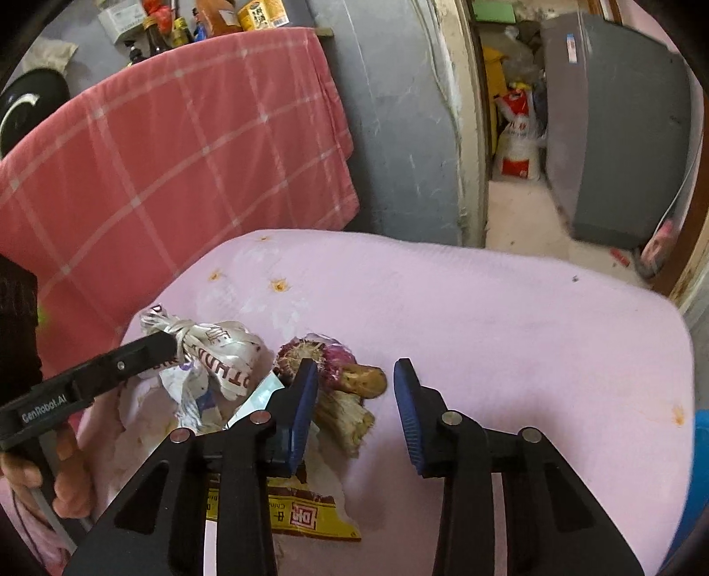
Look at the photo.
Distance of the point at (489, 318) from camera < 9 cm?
nope
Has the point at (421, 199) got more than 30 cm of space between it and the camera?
yep
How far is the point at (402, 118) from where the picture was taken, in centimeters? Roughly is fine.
46 cm
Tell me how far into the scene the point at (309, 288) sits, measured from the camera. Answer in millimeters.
185 mm
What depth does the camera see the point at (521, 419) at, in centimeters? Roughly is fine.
9 cm
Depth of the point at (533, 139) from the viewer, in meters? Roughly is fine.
0.95 m
